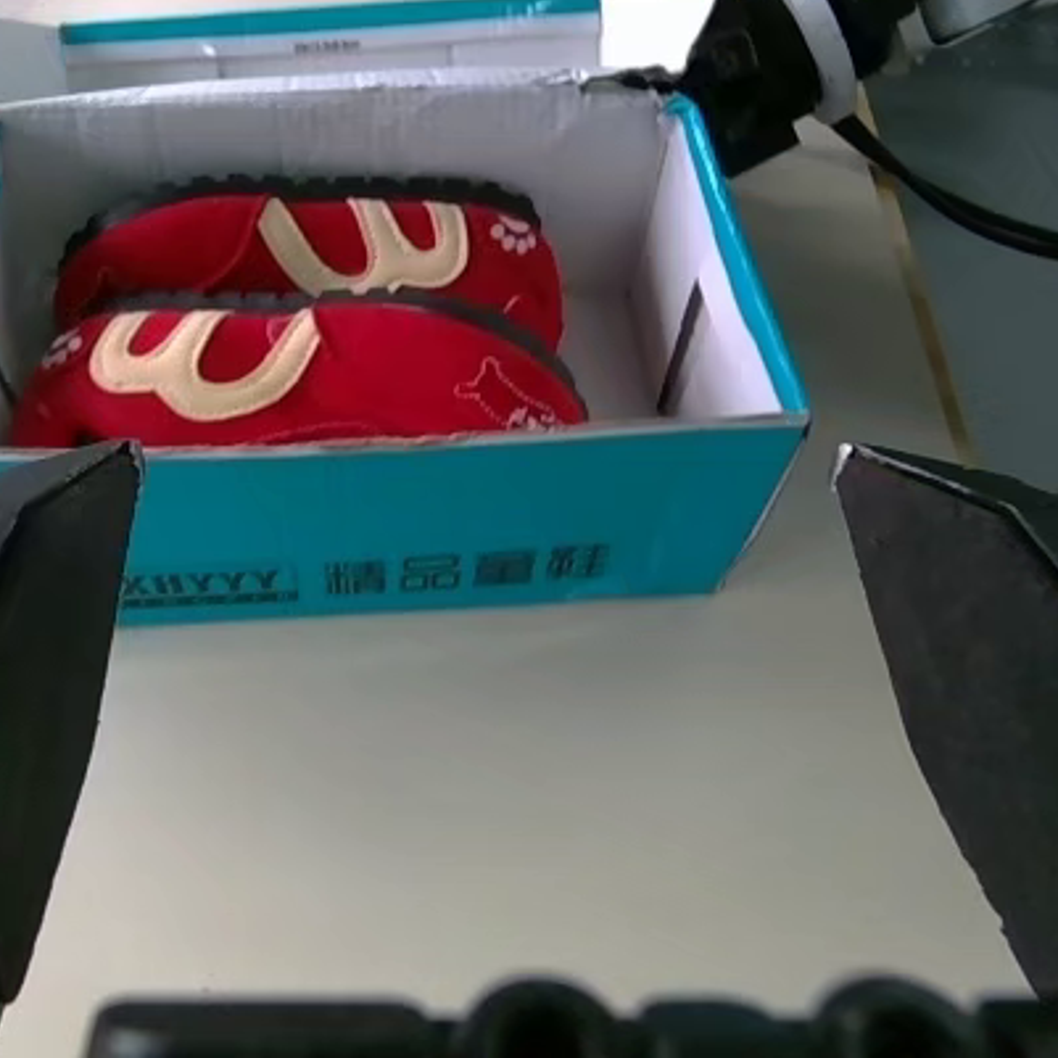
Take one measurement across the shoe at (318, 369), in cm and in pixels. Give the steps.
Real size ≈ 14.5 cm
Edge pixels: (36, 377), (561, 363)
Size in the image = sqrt((561 - 36)^2 + (377 - 363)^2) = 525 px
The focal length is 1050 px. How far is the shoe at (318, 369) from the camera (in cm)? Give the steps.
Depth = focal length * real size / size in the image = 1050 * 14.5 / 525 = 29.0 cm
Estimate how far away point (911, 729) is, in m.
0.09
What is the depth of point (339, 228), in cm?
30.5
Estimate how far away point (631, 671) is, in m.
0.28
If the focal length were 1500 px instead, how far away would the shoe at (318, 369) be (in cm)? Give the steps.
Depth = focal length * real size / size in the image = 1500 * 14.5 / 525 = 41.4 cm
